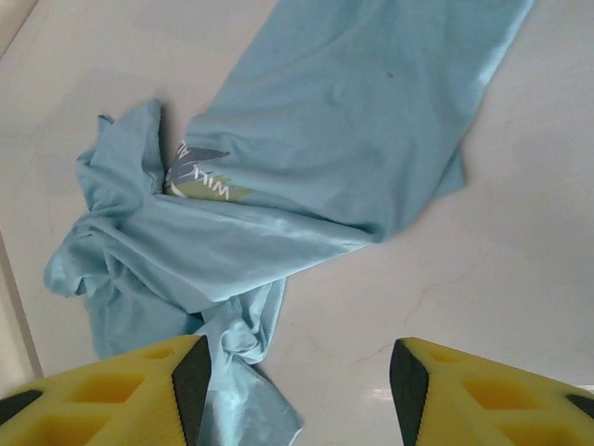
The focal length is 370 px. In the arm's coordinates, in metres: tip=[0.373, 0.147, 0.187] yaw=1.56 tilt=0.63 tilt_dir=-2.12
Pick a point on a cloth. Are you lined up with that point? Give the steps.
Cloth: at (322, 148)
Going straight down, the gripper lands at: (439, 240)
Offset right in the picture: about -0.087 m
Offset up in the picture: about 0.060 m
Picture right, in the arm's axes = (cos(yaw), sin(yaw)) = (cos(1.56), sin(1.56)) = (0.011, 1.000)
Picture up, in the arm's axes = (-sin(yaw), cos(yaw)) = (-1.000, 0.011)
Move = offset right * picture right + offset up * picture up = -0.087 * (0.011, 1.000) + 0.060 * (-1.000, 0.011) = (-0.061, -0.086) m
Target = tip + move = (0.373, 0.147) + (-0.061, -0.086) = (0.312, 0.061) m
Distance to move = sqrt((-0.061)^2 + (-0.086)^2) = 0.105 m
Lined up (within 0.02 m)? 0.105 >= 0.02, so no
